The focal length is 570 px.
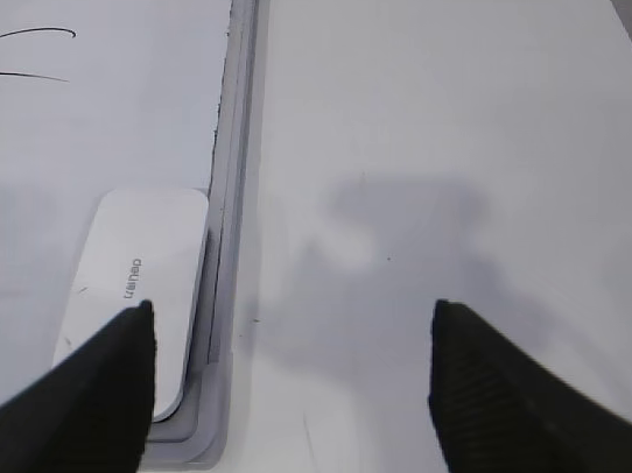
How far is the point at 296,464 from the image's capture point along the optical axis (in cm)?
29.0

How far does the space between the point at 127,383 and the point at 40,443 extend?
29 millimetres

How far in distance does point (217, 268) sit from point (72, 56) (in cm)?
22.0

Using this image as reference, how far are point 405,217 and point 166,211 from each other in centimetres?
15.2

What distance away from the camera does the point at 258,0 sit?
0.49m

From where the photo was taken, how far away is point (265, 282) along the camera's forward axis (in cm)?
34.4

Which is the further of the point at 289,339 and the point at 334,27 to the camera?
the point at 334,27

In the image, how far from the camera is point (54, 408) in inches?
3.12

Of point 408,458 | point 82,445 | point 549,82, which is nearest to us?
point 82,445

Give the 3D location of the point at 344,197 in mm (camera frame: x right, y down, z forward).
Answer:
(19, -26, 380)

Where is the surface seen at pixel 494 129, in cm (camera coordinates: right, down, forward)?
(12.9, -7.7, 41.8)

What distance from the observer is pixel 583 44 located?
473 mm

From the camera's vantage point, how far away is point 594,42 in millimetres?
476

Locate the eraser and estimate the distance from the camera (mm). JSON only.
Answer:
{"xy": [160, 241], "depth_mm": 305}

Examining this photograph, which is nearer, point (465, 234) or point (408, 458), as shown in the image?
point (408, 458)

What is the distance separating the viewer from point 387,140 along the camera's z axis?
0.41m

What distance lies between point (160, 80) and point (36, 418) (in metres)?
0.37

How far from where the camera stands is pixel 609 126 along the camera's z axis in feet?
1.39
